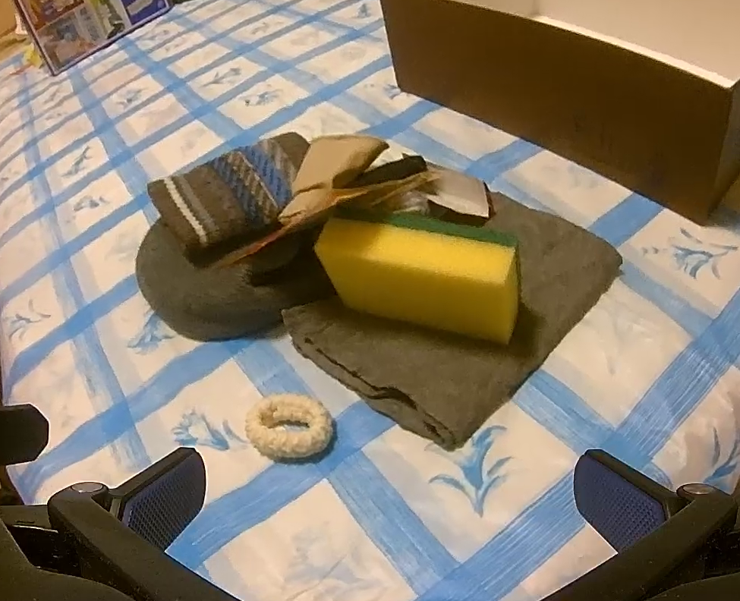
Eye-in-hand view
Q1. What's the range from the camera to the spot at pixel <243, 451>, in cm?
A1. 33.2 cm.

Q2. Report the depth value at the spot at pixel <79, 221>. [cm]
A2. 54.5 cm.

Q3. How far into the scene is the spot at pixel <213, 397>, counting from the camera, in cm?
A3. 36.3 cm.

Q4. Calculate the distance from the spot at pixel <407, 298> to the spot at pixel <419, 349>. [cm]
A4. 3.3 cm.

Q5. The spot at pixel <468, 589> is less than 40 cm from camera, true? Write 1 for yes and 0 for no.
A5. 1

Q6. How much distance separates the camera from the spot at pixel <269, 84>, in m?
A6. 0.644 m.

